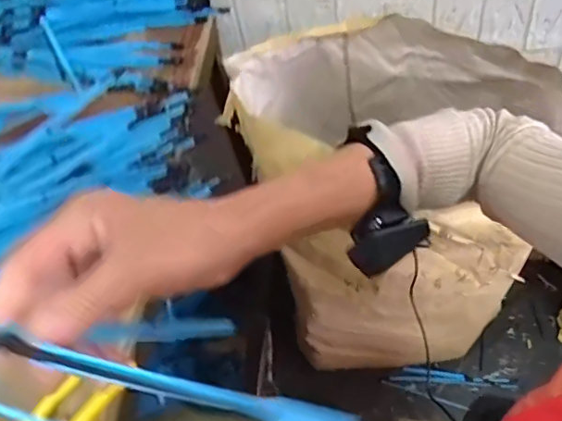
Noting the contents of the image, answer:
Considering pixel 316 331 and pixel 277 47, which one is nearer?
pixel 277 47

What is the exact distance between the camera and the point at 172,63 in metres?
0.798

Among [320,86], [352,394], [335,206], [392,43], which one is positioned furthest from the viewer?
[352,394]

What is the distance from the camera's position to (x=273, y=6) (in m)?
0.895

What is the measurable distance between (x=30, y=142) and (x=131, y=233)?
467 mm

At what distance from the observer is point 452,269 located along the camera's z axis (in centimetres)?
74.6

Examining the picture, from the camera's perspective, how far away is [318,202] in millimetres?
341

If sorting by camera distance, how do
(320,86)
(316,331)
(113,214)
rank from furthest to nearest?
(316,331) → (320,86) → (113,214)

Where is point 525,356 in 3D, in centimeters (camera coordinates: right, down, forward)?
(60.7, 36.4, 122.3)

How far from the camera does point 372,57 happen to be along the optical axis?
84.2 cm

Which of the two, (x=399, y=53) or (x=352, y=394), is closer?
(x=399, y=53)

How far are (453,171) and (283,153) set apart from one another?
1.125 ft

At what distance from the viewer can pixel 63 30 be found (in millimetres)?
850

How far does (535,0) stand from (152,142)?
24.19 inches

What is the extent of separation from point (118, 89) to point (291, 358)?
30.34 inches

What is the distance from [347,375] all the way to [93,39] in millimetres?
890

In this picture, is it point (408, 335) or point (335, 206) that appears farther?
point (408, 335)

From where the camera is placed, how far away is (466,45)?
0.718 metres

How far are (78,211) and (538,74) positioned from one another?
0.626 metres

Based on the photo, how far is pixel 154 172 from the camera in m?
0.636

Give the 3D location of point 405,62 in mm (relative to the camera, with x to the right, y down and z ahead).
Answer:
(196, -231, 814)

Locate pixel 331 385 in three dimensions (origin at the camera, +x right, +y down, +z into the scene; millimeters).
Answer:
(127, 429, 1275)

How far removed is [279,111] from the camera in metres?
0.926
